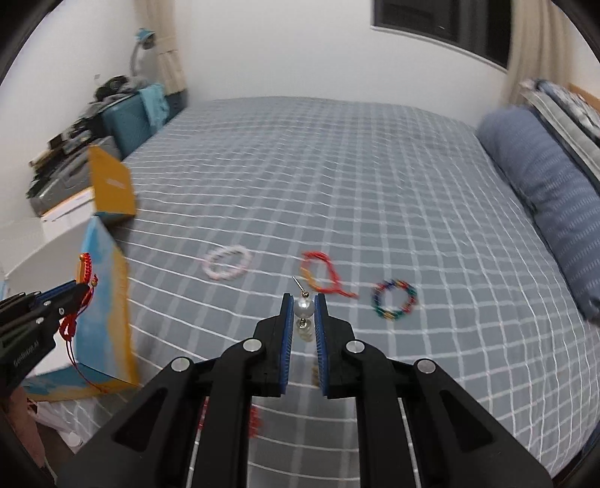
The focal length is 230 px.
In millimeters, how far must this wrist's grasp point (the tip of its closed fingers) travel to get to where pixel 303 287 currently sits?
181

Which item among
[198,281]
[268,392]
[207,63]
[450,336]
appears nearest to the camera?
[268,392]

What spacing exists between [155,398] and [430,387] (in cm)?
8.0

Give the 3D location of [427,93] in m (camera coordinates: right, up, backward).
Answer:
(0.552, 0.688, -0.776)

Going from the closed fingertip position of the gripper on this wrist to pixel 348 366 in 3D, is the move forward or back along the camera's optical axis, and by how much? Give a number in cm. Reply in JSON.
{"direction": "back", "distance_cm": 6.1}

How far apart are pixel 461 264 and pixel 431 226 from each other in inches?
4.13

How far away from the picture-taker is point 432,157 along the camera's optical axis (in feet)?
2.094

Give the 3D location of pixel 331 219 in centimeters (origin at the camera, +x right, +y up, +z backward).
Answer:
(4.6, 4.5, -41.7)

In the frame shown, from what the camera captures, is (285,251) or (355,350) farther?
(285,251)

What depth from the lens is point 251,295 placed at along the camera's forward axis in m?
0.301

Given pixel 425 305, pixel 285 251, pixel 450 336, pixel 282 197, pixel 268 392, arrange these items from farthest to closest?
pixel 282 197 > pixel 285 251 > pixel 425 305 > pixel 450 336 > pixel 268 392

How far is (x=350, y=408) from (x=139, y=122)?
120.5cm

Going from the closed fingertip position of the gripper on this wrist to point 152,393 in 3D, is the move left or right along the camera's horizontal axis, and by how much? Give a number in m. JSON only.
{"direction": "left", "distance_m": 0.046}

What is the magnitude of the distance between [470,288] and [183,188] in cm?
64.3

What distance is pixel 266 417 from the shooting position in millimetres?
193

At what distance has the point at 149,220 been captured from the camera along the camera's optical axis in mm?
418

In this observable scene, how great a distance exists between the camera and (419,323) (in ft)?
0.869

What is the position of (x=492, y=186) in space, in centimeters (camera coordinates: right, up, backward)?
(59.9, 18.7, -54.4)

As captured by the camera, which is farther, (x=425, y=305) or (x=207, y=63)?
(x=207, y=63)

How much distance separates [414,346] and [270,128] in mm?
792

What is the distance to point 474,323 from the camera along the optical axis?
9.95 inches

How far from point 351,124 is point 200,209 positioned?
622 mm

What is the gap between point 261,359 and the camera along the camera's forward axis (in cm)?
7.0

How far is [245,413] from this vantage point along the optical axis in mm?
48

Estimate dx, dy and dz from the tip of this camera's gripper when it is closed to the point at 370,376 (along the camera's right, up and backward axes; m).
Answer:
(0.018, -0.002, 0.071)

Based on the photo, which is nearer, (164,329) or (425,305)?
(164,329)

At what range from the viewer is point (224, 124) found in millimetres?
803
